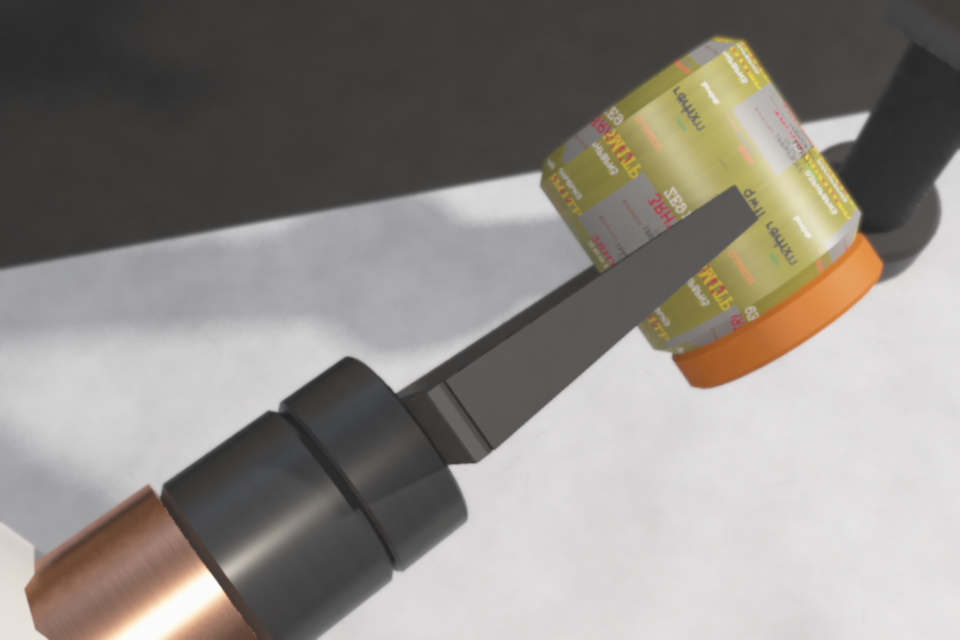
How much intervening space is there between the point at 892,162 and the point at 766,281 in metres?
0.24

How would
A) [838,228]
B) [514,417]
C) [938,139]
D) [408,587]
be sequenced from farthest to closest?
[408,587], [938,139], [838,228], [514,417]

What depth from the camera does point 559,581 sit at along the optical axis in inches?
22.24

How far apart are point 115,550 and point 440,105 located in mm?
1359

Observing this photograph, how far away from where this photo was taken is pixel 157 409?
603mm

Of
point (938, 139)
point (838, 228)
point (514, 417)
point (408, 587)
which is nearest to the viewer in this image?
point (514, 417)

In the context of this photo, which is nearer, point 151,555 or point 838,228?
point 151,555

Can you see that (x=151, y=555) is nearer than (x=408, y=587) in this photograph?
Yes

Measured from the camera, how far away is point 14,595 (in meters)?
0.29

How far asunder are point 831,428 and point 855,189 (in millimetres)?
128

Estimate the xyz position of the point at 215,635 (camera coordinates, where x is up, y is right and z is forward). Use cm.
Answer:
(-8.3, -6.9, 29.1)

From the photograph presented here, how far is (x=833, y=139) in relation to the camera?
0.67 m

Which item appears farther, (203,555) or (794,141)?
(794,141)

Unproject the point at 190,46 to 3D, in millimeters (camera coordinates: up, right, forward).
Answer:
(405, -429, 1647)

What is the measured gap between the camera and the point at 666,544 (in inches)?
22.52

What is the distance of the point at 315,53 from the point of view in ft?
5.38

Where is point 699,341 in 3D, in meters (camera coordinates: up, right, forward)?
(-0.007, 0.071, 0.359)

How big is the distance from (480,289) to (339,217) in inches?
3.72

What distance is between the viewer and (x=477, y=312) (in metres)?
0.62

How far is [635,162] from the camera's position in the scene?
343 mm

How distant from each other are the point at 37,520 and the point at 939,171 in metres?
0.49

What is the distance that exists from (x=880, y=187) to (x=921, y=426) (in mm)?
133

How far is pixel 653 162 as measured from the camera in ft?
1.12
